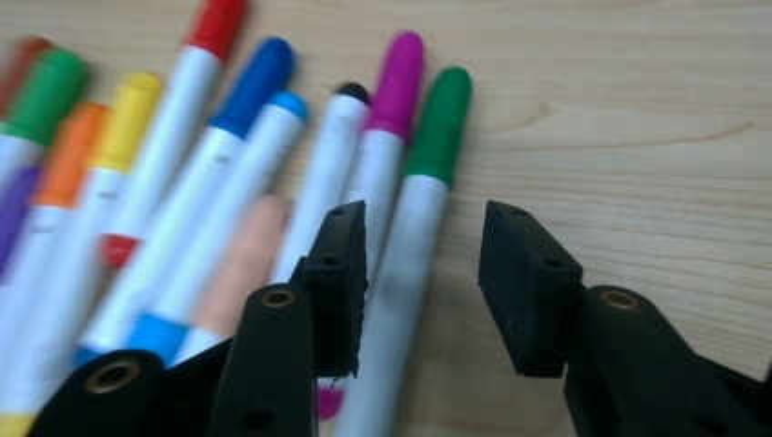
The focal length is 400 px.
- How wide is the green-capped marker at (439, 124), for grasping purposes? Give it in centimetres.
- 1.5 centimetres
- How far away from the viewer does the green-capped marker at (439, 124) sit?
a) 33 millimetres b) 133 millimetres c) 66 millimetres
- b
